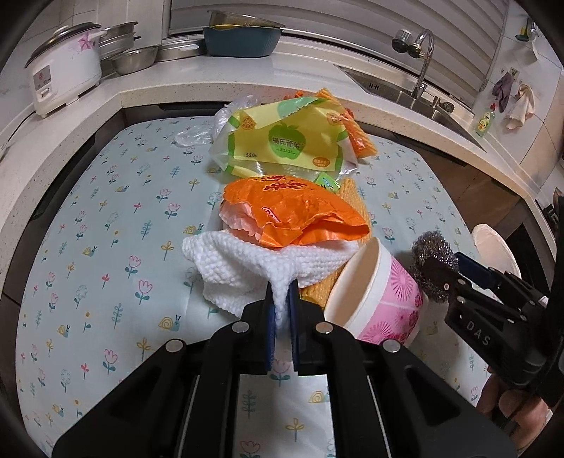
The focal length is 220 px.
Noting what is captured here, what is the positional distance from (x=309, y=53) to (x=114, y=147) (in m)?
0.800

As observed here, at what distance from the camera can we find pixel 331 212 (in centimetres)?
12.9

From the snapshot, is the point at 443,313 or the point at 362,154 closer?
the point at 443,313

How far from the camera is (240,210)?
0.144 metres

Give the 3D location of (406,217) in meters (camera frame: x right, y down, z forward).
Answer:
(0.171, -0.015, 0.265)

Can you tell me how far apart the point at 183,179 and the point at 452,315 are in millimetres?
305

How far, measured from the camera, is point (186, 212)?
0.221 metres

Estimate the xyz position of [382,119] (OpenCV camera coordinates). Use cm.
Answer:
(20.8, -22.6, 37.6)

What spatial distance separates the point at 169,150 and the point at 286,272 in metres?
0.288

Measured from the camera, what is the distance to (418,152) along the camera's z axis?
0.438 m

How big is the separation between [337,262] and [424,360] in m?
0.150

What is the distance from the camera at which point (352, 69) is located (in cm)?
69.3

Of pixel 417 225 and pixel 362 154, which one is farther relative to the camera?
pixel 362 154

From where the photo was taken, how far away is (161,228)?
20.4 cm

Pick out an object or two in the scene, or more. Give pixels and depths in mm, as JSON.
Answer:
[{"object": "orange wrapper", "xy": [293, 215], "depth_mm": 133}, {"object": "white cloth", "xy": [243, 268], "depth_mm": 126}]

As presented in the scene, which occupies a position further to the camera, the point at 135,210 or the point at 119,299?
the point at 135,210

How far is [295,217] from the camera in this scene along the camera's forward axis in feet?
0.431

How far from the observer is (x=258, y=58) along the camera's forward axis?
52.6 centimetres
